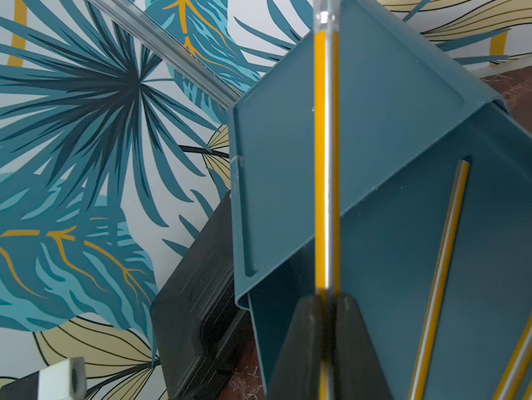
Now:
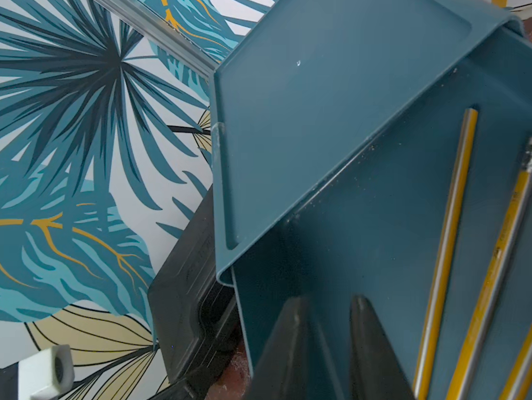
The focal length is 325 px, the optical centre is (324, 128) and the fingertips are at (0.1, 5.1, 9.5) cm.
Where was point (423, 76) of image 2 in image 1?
[422, 139]
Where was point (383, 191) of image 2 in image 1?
[384, 227]
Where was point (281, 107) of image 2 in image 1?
[297, 149]
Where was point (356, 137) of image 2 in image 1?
[364, 186]
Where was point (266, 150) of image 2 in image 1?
[282, 188]
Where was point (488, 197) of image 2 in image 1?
[476, 238]
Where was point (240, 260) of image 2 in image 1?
[257, 287]
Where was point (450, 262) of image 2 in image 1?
[442, 295]
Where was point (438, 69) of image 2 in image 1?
[435, 135]
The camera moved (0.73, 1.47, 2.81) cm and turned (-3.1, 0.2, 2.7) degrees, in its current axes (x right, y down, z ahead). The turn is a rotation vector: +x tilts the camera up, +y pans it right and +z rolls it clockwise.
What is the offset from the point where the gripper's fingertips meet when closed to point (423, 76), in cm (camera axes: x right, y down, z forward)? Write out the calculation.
Same point in image 1: (422, 139)
Lens distortion: small, but non-square pixels can throw off triangulation
Depth ≈ 14.6 cm
Right of the camera = (x − centre x) × depth / focal length = (423 − 324) × 14.6 / 325 = 4.4 cm
Down from the camera = (y − centre y) × depth / focal length = (76 − 128) × 14.6 / 325 = -2.3 cm
Offset = (right, down, depth) − fingertips = (4.4, -2.3, 14.6) − (0.1, 5.1, 9.5) = (4.3, -7.4, 5.1) cm
Would closing now pinch that exact spot? no
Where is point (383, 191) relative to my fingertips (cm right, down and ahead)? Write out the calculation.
Same point in image 1: (384, 227)
Lens distortion: small, but non-square pixels can throw off triangulation
Depth ≈ 21.5 cm
Right of the camera ≈ 3.9 cm
Down from the camera ≈ 3.8 cm
Offset = (right, down, depth) − fingertips = (3.9, 3.8, 21.5) − (0.1, 5.1, 9.5) = (3.8, -1.3, 12.0) cm
Would closing now pinch that exact spot? no
